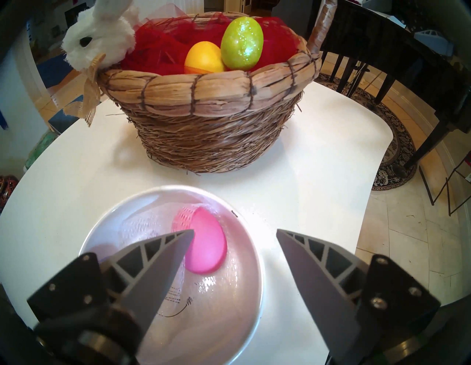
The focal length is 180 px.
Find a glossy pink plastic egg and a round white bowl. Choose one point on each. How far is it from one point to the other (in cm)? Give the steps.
Glossy pink plastic egg: pixel (207, 249), depth: about 12.9 cm
Round white bowl: pixel (251, 300), depth: about 11.0 cm
Offset in the image plane: about 4.2 cm
Depth offset = 12.9 - 11.0 = 1.9 cm
Distance = sqrt(offset in the image plane^2 + depth offset^2) = sqrt(4.2^2 + 1.9^2) = 4.6 cm
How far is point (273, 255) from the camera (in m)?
0.174
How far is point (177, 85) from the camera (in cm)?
11.2
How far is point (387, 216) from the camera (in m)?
1.057
